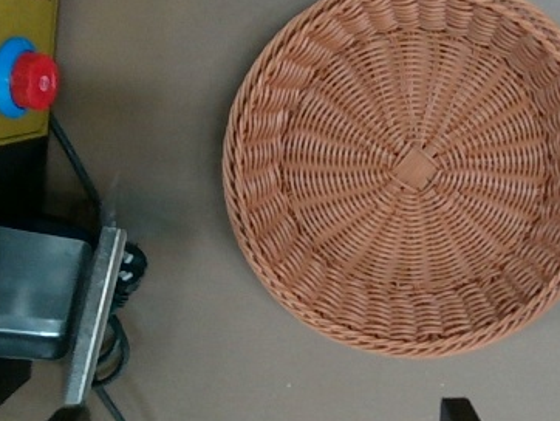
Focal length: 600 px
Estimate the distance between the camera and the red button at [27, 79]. I'd estimate 44.3 cm.
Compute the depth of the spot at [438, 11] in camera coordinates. 43.0 cm.
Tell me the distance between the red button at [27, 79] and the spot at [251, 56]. It's about 16.5 cm.
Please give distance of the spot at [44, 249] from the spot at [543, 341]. About 42.2 cm, straight-line.
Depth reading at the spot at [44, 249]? That's 48.1 cm.
